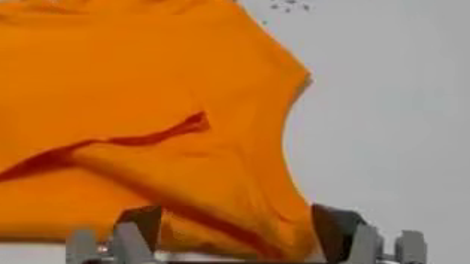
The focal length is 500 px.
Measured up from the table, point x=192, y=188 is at 15 mm.
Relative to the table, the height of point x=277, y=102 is 0 mm.
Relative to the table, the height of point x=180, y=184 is 15 mm.
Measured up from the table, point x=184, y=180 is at 15 mm.
